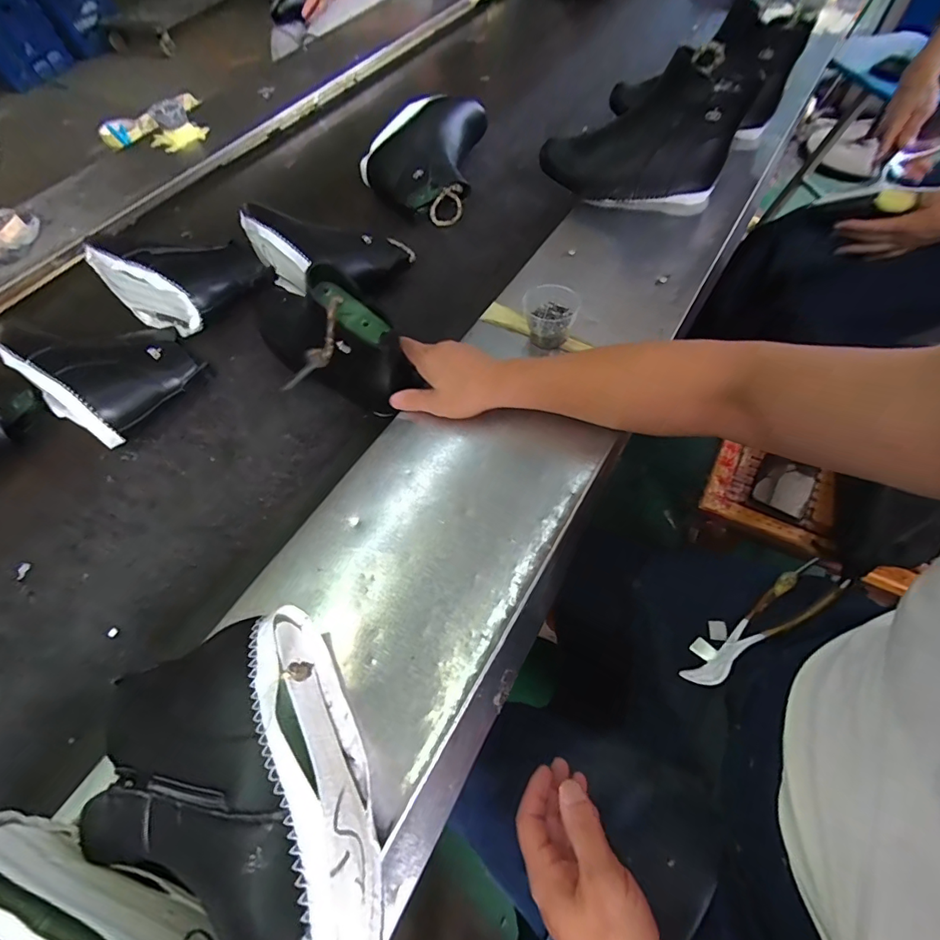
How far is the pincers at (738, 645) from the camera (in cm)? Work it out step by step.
Opposite edges: (697, 685), (844, 579)
Real size ≈ 19.5 cm
Apparent size = √((844 − 697)² + (685 − 579)²) = 181 px
Focal length ≈ 460 px
Distance from the camera = focal length × real size / apparent size = 460 × 19.5 / 181 = 49.6 cm
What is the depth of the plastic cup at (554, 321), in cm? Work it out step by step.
Opposite edges: (550, 284), (550, 351)
Real size ≈ 8.1 cm
Apparent size = 351 − 284 = 67 px
Distance from the camera = focal length × real size / apparent size = 460 × 8.1 / 67 = 55.6 cm
